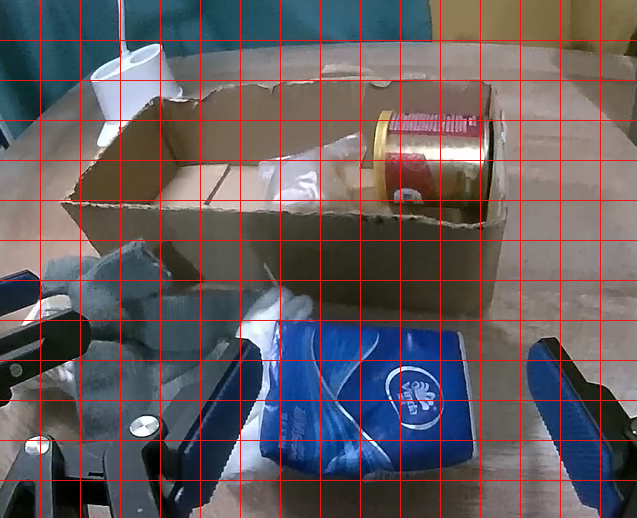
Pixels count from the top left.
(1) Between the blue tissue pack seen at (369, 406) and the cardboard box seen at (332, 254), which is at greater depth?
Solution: the cardboard box
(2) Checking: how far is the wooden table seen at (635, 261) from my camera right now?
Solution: 18.8 centimetres
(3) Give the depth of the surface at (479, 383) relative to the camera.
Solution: 17.6 centimetres
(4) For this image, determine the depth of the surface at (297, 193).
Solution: 22.3 centimetres
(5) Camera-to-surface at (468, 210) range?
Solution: 22.2 centimetres
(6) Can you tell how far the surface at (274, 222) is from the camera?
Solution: 17.7 centimetres
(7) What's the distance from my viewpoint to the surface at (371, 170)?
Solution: 27.3 centimetres
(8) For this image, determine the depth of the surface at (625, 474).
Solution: 5.5 centimetres
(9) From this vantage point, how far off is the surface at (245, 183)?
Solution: 30.5 centimetres
